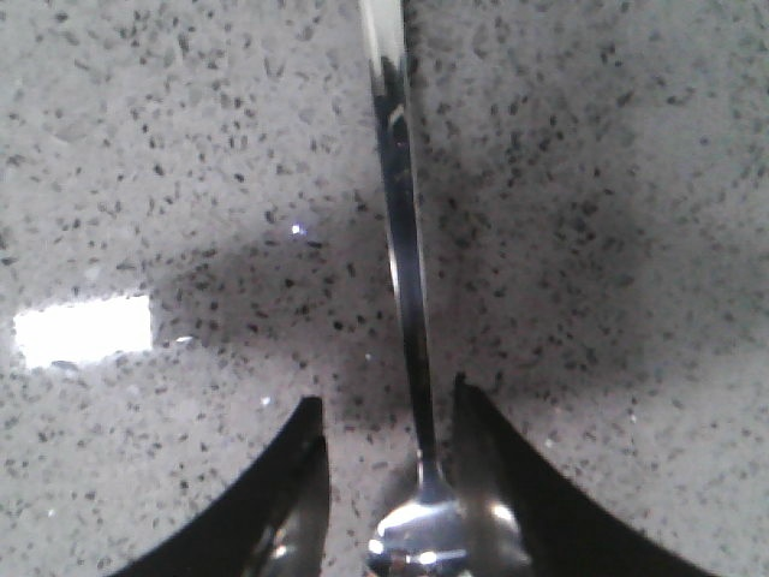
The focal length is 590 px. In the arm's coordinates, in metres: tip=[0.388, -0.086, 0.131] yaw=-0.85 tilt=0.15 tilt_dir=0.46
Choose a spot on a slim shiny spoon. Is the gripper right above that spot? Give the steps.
Slim shiny spoon: pixel (407, 302)
Going straight down, the gripper lands at: (390, 389)
Offset right in the picture ≈ 0.004 m
Offset up in the picture ≈ 0.021 m
Picture right, in the arm's axes = (cos(yaw), sin(yaw)) = (cos(-0.85), sin(-0.85)) = (0.660, -0.751)
Picture up, in the arm's axes = (-sin(yaw), cos(yaw)) = (0.751, 0.660)
Move = offset right × picture right + offset up × picture up = 0.004 × (0.660, -0.751) + 0.021 × (0.751, 0.660) = (0.018, 0.011) m
Goal = tip + move = (0.388, -0.086) + (0.018, 0.011) = (0.406, -0.075) m
Distance to move = √(0.018² + 0.011²) = 0.021 m
Lined up (within 0.02 m)? 0.021 ≥ 0.02, so no
